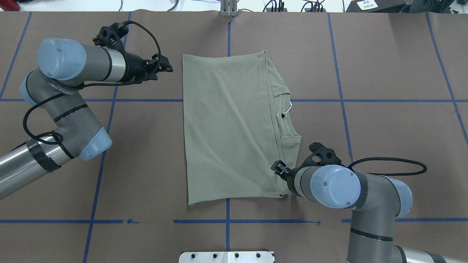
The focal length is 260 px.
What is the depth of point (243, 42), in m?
0.99
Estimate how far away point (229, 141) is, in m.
0.83
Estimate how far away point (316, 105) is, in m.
0.90
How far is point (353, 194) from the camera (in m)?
0.45
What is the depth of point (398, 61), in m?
0.97
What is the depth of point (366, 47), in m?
0.98
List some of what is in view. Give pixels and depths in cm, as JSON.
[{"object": "aluminium frame post", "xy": [228, 8], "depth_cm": 99.1}, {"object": "red water bottle", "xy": [6, 5], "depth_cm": 112.1}]
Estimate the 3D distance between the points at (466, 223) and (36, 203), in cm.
128.7
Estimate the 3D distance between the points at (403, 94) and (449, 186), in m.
0.33
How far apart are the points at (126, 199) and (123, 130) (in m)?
0.23
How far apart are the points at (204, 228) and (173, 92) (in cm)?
46.6
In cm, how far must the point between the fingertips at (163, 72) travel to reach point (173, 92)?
14.0
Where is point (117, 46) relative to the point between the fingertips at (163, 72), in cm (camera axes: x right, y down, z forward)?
-7.1, -2.9, -14.7
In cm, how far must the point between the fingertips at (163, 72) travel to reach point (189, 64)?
18.1
